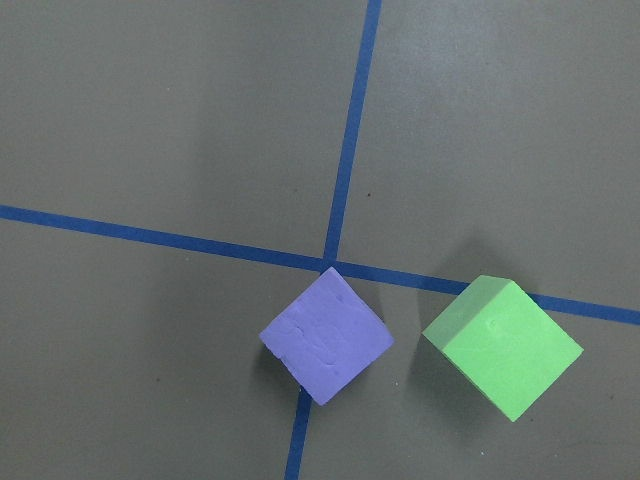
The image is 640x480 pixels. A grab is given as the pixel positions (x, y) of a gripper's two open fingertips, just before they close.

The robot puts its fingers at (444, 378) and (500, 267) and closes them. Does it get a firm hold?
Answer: Yes

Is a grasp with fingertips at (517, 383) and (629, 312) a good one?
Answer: No

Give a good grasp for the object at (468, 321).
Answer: [[450, 384], [538, 296]]

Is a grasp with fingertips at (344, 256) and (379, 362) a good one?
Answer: Yes

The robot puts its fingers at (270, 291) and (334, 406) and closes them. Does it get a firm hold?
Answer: Yes

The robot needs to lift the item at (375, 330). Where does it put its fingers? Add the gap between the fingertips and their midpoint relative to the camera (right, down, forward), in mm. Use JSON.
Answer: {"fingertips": [[281, 370], [373, 287]], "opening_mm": 83, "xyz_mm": [5, 61, 310]}

